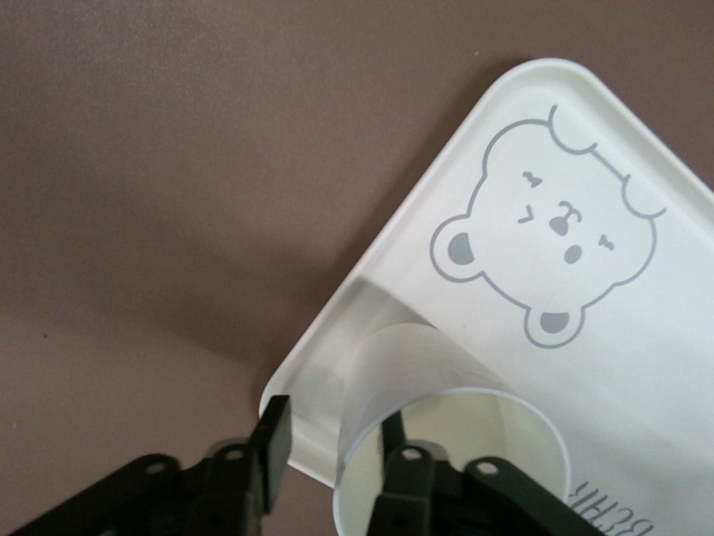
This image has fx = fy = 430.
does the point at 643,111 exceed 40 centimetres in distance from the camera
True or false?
False
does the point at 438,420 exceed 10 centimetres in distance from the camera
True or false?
True
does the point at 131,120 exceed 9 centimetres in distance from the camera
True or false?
True
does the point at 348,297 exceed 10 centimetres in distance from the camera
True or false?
True
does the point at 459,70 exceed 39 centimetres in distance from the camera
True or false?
False
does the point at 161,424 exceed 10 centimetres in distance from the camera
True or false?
True
